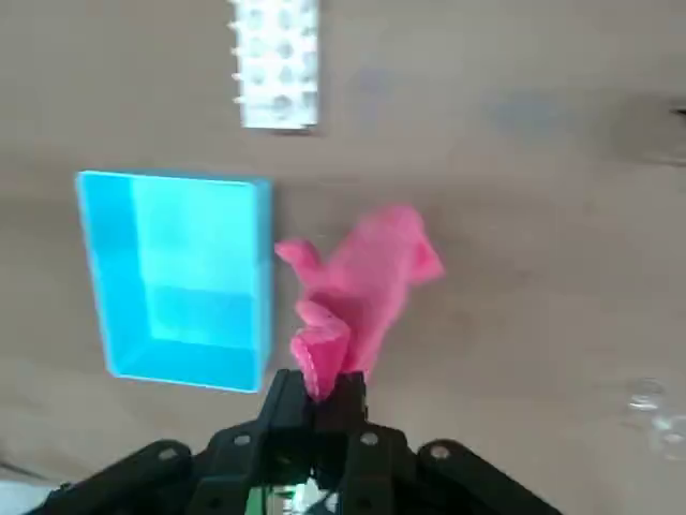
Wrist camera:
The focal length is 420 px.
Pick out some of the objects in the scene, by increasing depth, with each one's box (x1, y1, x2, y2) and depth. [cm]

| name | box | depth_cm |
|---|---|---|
| white perforated tray | [229, 0, 319, 130] | 46.4 |
| blue plastic box | [76, 171, 272, 392] | 68.4 |
| clear glass object | [628, 378, 686, 460] | 69.7 |

